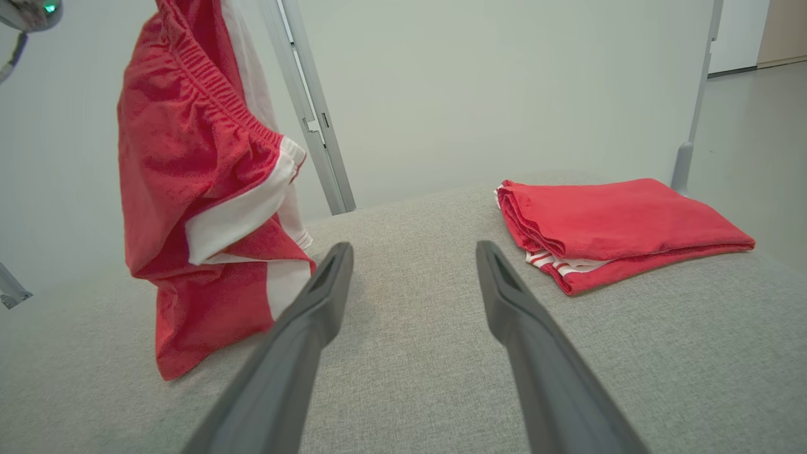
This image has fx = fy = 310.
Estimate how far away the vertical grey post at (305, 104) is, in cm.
73.0
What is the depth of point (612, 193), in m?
0.364
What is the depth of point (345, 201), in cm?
85.7
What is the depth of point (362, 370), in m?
0.246
